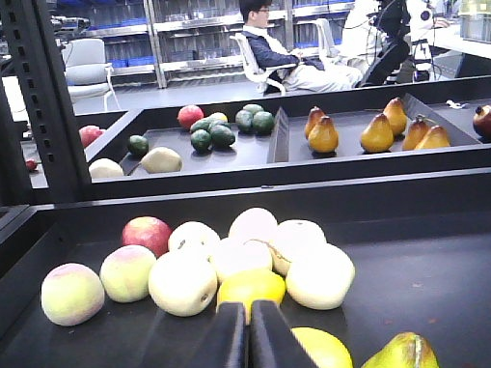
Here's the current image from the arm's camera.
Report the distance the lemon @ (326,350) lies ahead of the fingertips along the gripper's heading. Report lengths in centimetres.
26.4 cm
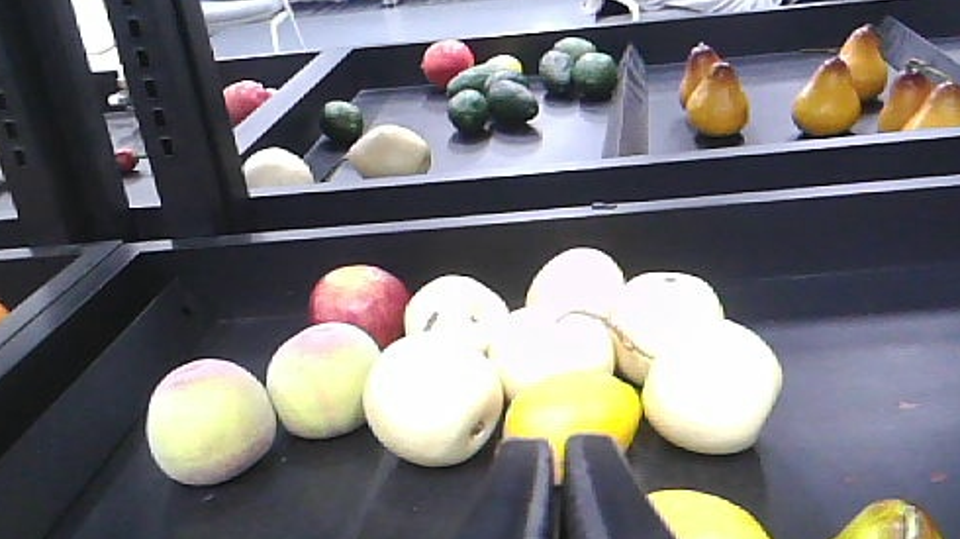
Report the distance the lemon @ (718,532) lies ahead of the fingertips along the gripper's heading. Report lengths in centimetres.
26.8 cm
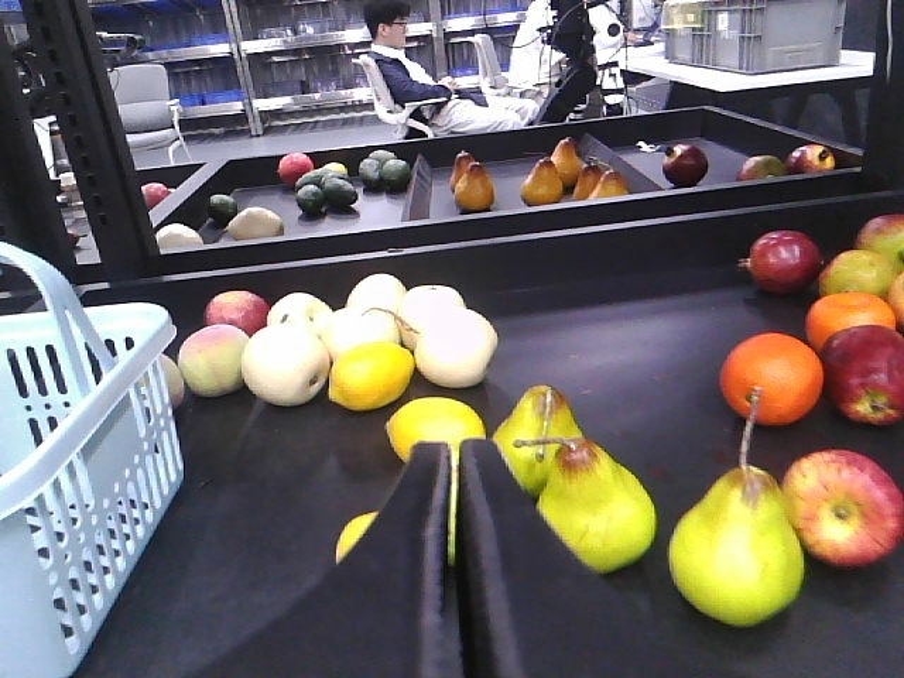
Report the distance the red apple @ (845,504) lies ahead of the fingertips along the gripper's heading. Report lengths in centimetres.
25.0 cm
